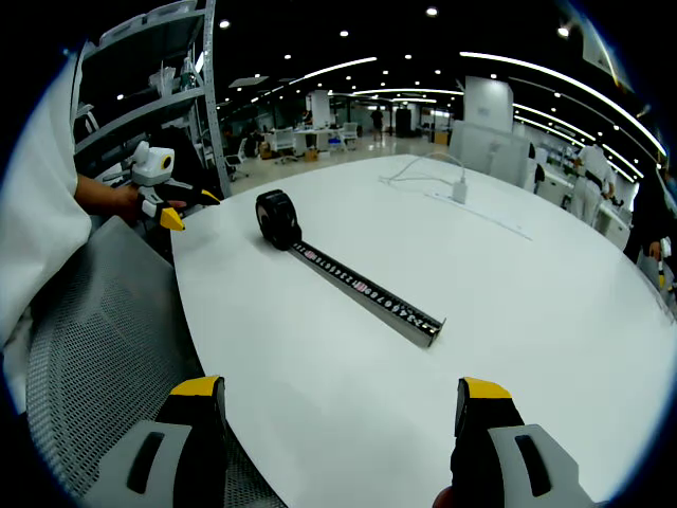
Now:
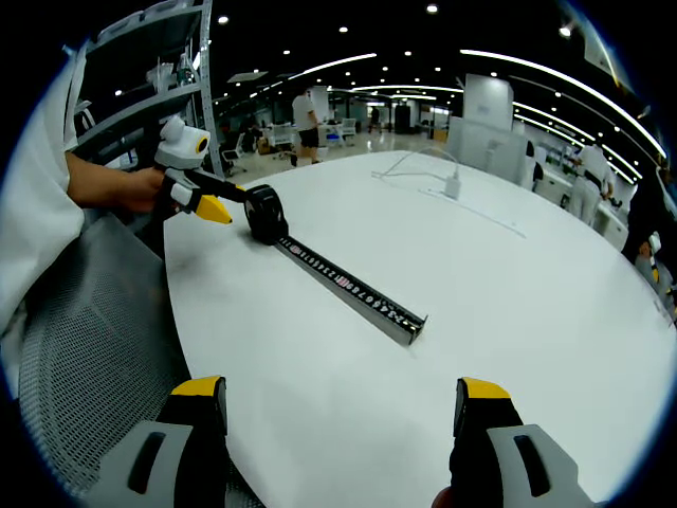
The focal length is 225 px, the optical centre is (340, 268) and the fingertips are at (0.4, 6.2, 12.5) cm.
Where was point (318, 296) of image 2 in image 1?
[334, 300]
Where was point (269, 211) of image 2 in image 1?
[283, 216]
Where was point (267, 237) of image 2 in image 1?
[280, 242]
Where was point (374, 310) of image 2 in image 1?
[394, 314]
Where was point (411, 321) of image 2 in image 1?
[430, 325]
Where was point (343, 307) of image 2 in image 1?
[360, 311]
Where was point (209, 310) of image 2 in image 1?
[220, 313]
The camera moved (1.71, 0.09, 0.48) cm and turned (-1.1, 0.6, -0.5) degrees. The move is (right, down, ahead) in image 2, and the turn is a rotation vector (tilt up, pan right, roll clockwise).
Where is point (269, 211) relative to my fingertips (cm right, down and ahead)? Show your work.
In image 1: (283, 216)
Lens distortion: too large to triangulate
Depth ≈ 32.0 cm
Right of the camera ≈ -10.9 cm
Down from the camera ≈ -8.7 cm
Offset = (right, down, depth) − fingertips = (-10.9, -8.7, 32.0) − (0.4, 6.2, 12.5) = (-11.3, -14.9, 19.5) cm
Would the fingertips close on that exact spot? no
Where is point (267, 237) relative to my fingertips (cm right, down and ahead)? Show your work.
In image 1: (280, 242)
Lens distortion: too large to triangulate
Depth ≈ 33.8 cm
Right of the camera ≈ -11.6 cm
Down from the camera ≈ -4.8 cm
Offset = (right, down, depth) − fingertips = (-11.6, -4.8, 33.8) − (0.4, 6.2, 12.5) = (-12.0, -11.0, 21.3) cm
Would the fingertips close on that exact spot? no
